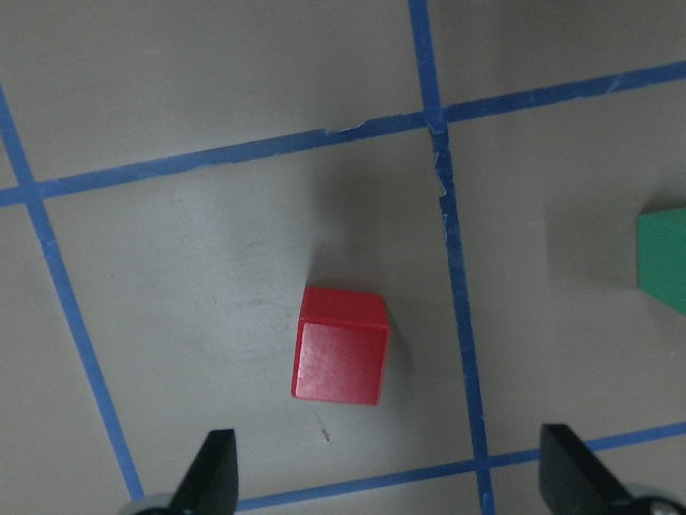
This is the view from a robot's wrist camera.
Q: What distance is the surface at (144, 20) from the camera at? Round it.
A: I'd estimate 26 cm.
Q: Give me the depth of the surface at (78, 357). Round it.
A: 32 cm.
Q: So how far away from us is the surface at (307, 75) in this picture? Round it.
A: Somewhere near 27 cm.
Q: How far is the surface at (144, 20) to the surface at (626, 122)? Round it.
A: Roughly 27 cm in a straight line.
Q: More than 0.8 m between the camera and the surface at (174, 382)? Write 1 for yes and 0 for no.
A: 0
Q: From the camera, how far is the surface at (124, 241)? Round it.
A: Approximately 30 cm.
